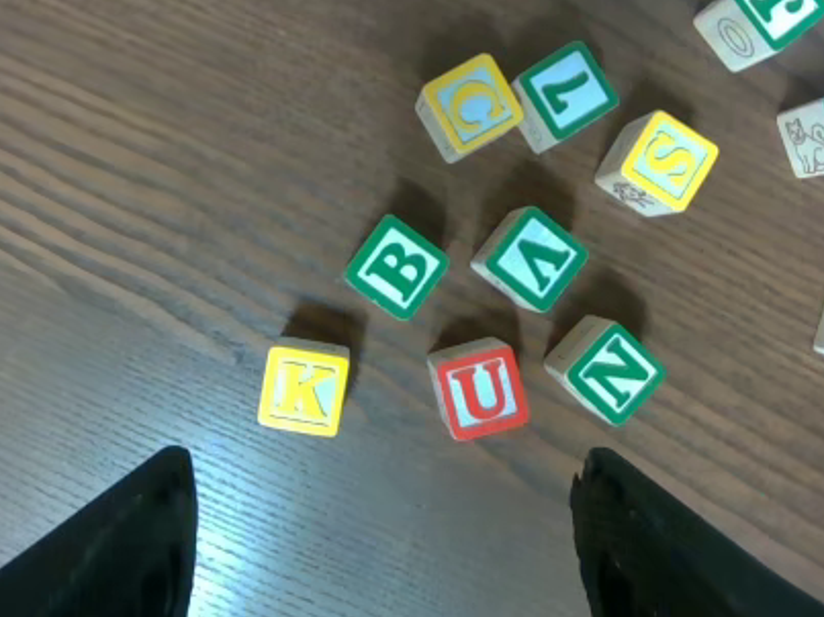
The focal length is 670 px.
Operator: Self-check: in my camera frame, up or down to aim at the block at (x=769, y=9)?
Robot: up
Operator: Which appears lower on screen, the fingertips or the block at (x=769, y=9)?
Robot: the fingertips
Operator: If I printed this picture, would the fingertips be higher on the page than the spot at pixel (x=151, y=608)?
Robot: yes
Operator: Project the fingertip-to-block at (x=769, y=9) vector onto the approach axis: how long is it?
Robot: 20.1 centimetres
